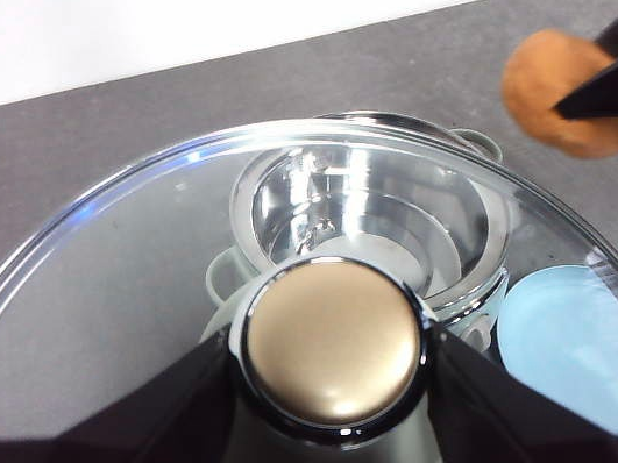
Between pixel (601, 177) and pixel (49, 341), which is nearer the lens?
Answer:
Pixel (49, 341).
Could you estimate how far pixel (313, 385) is from the camera? A rough figure will do.
Answer:
10 cm.
Do you think pixel (570, 223) or pixel (5, 164) is closer to the camera?
Answer:
Pixel (570, 223).
Taking depth into account, what's the distance between pixel (125, 48) and pixel (5, 164)? A rough figure will do.
Answer:
24 cm.
what depth is pixel (107, 165) at
A rough figure will do.
Answer:
69 cm.
Say how far pixel (49, 341) is from pixel (107, 165). A rough figure will do.
Answer:
25 cm.
